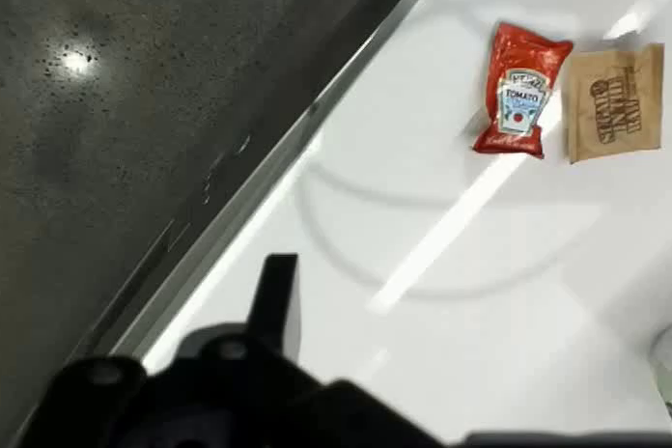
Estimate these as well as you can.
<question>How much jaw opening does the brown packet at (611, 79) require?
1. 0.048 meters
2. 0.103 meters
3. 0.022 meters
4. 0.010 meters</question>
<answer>1. 0.048 meters</answer>
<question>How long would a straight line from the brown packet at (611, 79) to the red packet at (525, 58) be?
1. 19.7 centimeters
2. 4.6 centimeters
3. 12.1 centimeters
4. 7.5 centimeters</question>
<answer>2. 4.6 centimeters</answer>
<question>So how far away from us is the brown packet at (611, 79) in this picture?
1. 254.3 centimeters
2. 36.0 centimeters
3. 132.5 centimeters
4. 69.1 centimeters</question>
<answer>2. 36.0 centimeters</answer>
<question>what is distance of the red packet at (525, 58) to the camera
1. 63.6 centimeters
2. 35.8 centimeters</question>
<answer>2. 35.8 centimeters</answer>
